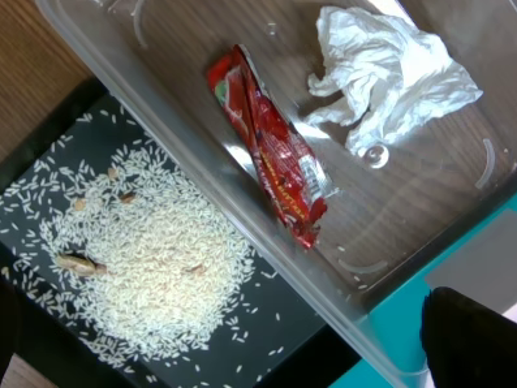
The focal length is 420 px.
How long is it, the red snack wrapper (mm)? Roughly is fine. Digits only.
131
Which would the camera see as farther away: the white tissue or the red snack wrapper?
red snack wrapper
